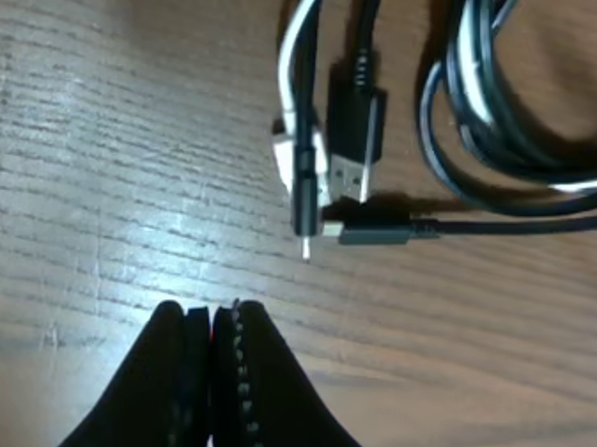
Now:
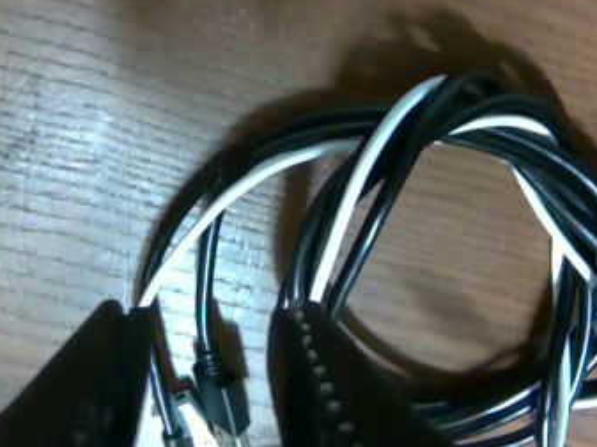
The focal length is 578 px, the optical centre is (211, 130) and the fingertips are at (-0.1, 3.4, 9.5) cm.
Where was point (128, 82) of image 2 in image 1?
[96, 45]
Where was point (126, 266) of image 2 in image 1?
[97, 223]
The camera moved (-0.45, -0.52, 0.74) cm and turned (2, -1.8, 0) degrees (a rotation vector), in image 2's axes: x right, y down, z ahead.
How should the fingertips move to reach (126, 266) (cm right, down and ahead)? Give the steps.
Same point in image 1: (97, 223)
Lens distortion: small
Without the rotation = (97, 223) rotated by (-2, 1.8, 0) degrees = (115, 243)
Disparity in y = 243 − 266 = -23 px
Pixels from centre = 243 − 130 = 113 px
Depth = (focal length × move down − pixels from centre × move ahead) / disparity = (578 × (-0.52) − 113 × 0.74) / (-23) = (-300.56 − 83.62) / (-23) = -384.18 / (-23) = 16.7 cm
Right of the camera = (x − centre x) × depth / focal length = (126 − 211) × 16.7 / 578 = -2.5 cm
Down from the camera = (y − centre y) × depth / focal length = (266 − 130) × 16.7 / 578 = 3.9 cm
Offset = (right, down, depth) − fingertips = (-2.5, 3.9, 16.7) − (-0.1, 3.4, 9.5) = (-2.4, 0.5, 7.2) cm
Between the fingers? no
